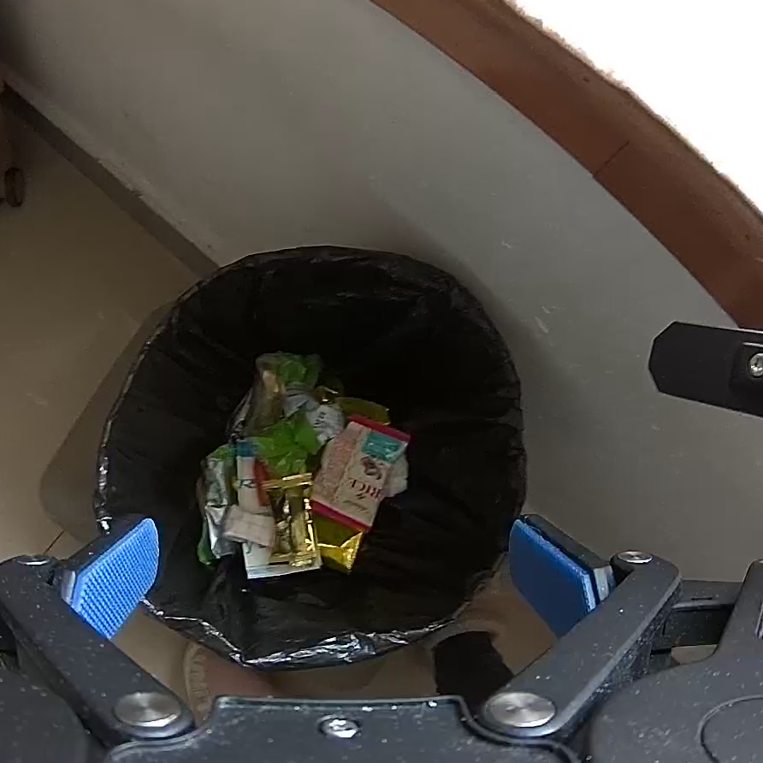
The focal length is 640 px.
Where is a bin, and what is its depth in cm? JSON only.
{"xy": [311, 600], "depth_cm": 49.1}
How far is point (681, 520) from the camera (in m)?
0.48
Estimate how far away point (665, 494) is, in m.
0.47
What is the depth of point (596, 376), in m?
0.42
